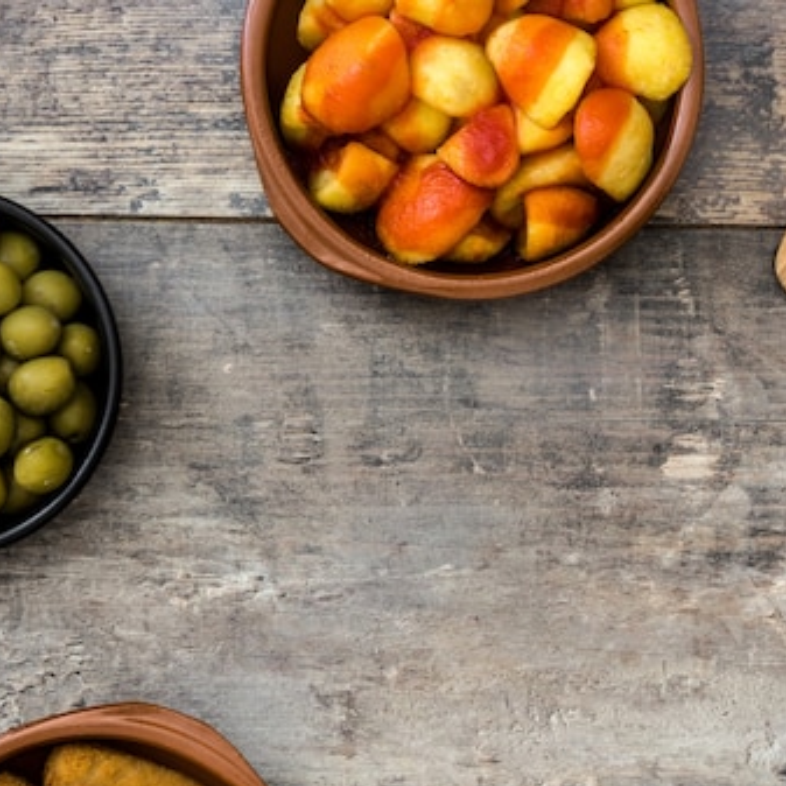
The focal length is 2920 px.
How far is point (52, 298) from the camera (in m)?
0.971
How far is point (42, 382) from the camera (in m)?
0.958
